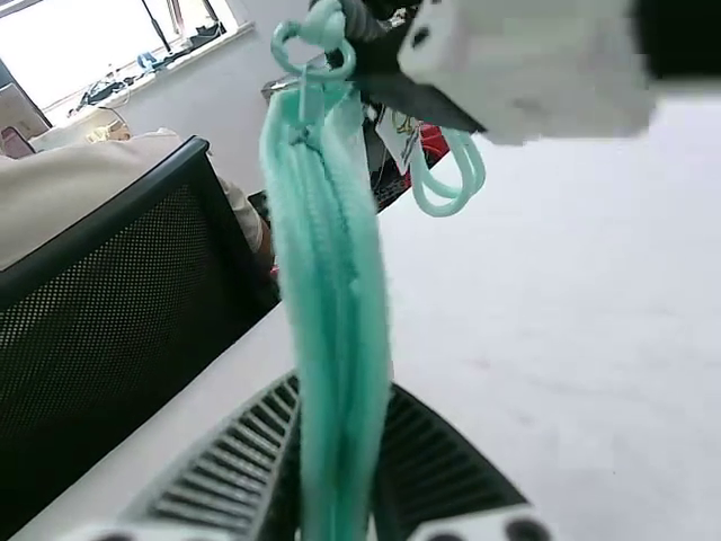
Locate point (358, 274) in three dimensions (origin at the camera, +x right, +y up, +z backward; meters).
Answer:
(0.000, 0.000, -0.102)

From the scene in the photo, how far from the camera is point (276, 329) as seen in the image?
465 mm

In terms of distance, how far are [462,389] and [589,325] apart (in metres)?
0.08

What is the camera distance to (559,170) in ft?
1.43

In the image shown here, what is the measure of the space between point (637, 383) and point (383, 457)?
0.21 meters

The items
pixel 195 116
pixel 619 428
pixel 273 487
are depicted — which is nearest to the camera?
pixel 273 487

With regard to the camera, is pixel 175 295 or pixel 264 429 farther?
pixel 175 295

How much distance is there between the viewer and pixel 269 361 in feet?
1.42

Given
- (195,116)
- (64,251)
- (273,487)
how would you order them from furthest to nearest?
(195,116)
(64,251)
(273,487)

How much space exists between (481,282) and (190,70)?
2310mm

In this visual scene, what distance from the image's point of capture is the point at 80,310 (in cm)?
45.9

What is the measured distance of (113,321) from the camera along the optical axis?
48.3 centimetres

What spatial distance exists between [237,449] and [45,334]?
1.417 feet

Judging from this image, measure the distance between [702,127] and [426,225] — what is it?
0.23m

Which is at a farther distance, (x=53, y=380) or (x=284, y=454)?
(x=53, y=380)

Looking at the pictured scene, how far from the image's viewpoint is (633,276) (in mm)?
304

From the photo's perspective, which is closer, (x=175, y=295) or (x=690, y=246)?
(x=690, y=246)

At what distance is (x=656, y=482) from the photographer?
0.700 ft

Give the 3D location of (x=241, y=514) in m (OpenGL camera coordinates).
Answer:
(-0.019, -0.039, -0.082)

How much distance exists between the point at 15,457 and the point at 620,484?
51.3cm

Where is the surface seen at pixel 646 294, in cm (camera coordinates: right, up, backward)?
(16.2, -1.2, -29.0)

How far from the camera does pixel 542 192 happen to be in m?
0.42

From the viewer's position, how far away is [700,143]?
1.215 ft
